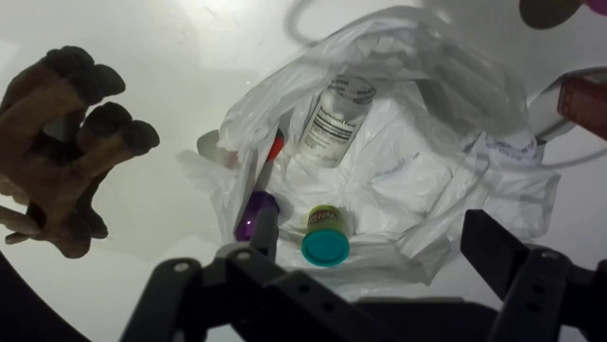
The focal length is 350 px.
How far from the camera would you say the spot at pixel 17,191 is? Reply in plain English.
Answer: About 0.334 m from the camera.
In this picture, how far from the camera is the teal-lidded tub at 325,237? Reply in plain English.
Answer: Around 0.362 m.
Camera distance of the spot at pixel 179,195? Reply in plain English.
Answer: Roughly 0.403 m.
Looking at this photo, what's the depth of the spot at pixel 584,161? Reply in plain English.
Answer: About 0.373 m.
